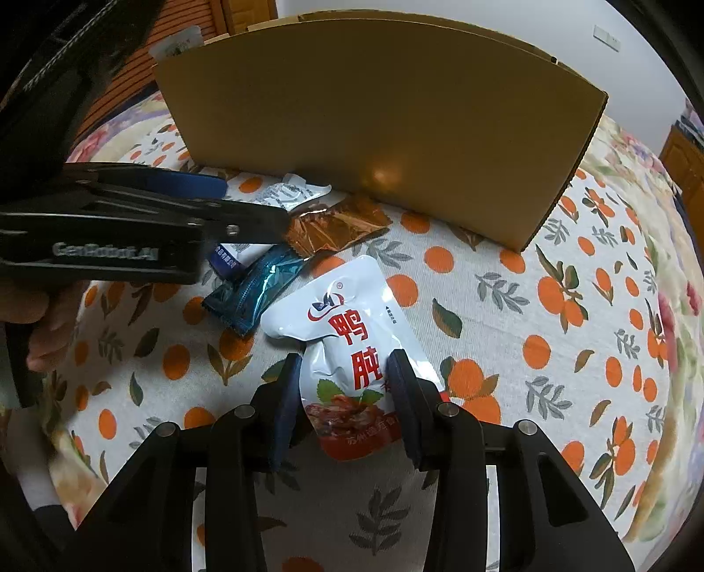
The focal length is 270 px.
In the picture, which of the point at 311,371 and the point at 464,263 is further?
the point at 464,263

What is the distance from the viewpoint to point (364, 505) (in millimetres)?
96

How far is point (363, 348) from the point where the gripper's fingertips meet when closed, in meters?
0.02

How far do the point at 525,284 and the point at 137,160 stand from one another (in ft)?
1.55

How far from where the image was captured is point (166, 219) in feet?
0.21

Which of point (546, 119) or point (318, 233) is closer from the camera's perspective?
point (546, 119)

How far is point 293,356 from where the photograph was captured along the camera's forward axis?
0.12m

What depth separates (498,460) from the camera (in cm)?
6.2

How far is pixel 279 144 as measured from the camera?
0.17 meters

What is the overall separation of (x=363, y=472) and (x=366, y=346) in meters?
0.06

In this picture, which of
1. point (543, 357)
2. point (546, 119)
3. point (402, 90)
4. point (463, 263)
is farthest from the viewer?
point (463, 263)

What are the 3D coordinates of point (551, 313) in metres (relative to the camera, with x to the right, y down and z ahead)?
(0.131, 0.014, 0.135)

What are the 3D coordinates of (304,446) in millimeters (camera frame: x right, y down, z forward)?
(-19, 73, 111)

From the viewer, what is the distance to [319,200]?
0.605 feet

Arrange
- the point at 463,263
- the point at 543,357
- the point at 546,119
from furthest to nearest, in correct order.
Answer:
the point at 463,263, the point at 543,357, the point at 546,119

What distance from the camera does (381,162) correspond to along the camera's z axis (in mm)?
149

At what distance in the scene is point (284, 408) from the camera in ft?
0.27

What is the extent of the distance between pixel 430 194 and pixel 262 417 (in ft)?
0.49

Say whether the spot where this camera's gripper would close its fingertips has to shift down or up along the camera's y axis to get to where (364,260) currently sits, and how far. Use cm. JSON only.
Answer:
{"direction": "up", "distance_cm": 5.3}

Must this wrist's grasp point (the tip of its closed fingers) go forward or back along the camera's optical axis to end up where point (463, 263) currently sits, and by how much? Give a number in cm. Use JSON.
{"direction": "forward", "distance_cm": 2.6}

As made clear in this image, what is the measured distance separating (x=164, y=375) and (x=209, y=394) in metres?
0.04

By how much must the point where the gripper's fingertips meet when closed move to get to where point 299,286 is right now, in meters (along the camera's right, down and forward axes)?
(-0.027, -0.039, 0.023)

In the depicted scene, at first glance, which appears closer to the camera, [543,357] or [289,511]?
[289,511]

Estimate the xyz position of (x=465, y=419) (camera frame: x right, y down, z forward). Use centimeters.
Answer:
(3.7, 3.9, 7.0)

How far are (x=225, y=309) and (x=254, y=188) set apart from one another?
0.374 feet

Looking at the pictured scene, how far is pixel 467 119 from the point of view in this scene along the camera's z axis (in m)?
0.10

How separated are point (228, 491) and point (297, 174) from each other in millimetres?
198
